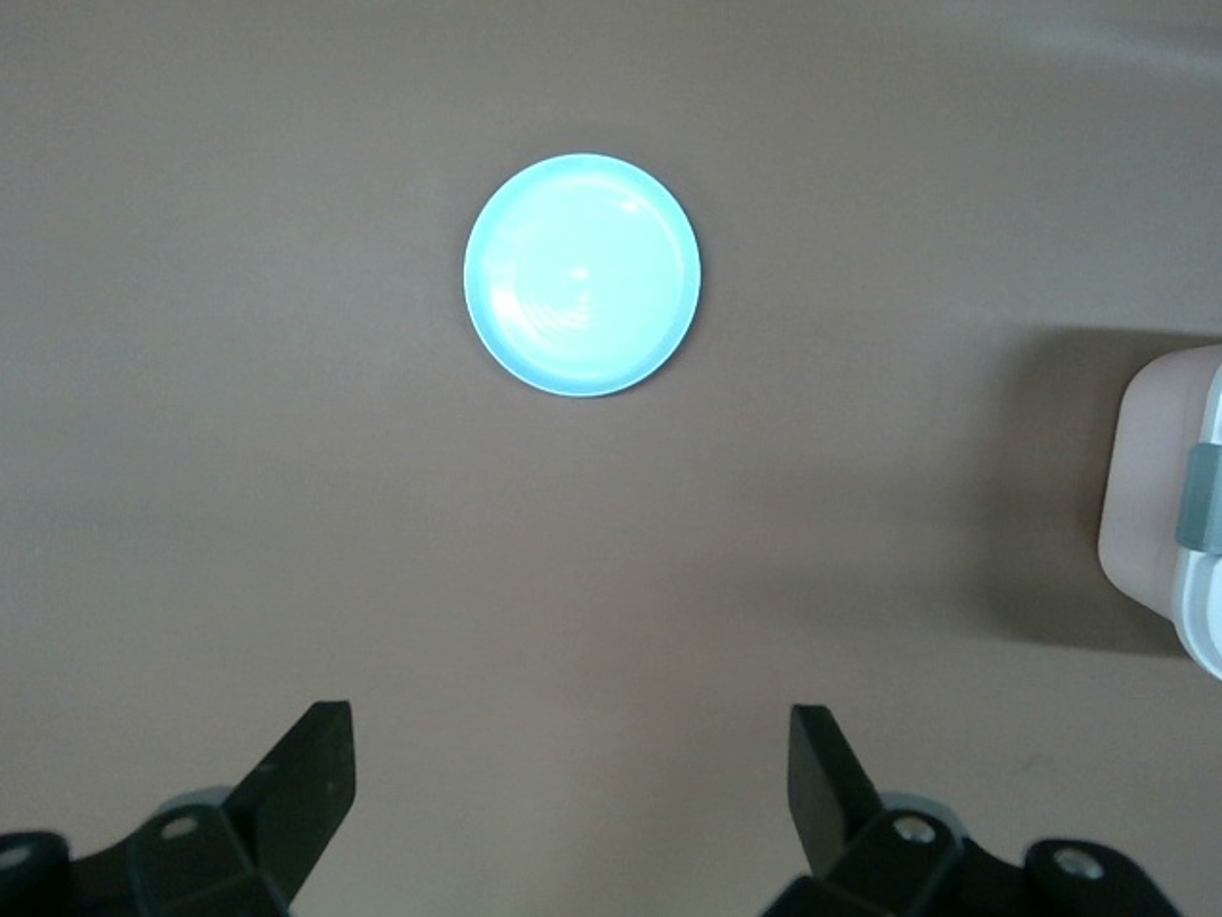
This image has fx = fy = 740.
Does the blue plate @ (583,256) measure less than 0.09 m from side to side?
no

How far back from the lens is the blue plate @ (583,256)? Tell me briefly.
Depth: 0.586 m.

